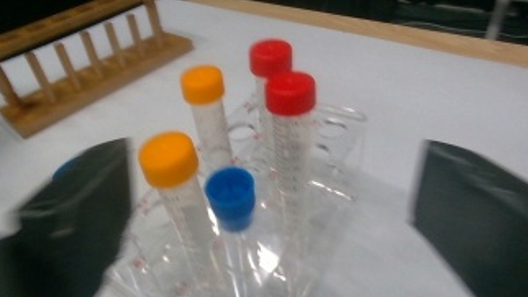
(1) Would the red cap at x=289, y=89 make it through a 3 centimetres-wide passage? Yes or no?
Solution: Yes
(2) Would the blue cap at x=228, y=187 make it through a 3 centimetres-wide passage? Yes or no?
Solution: Yes
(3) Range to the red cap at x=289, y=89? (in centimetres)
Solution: That's 14.0 centimetres.
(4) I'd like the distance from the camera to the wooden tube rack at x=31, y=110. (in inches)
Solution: The camera is 15.2 inches from the wooden tube rack at x=31, y=110.
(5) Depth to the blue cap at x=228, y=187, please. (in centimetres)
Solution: That's 11.6 centimetres.
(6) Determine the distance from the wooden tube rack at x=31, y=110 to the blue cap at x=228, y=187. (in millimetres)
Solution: About 351 millimetres.
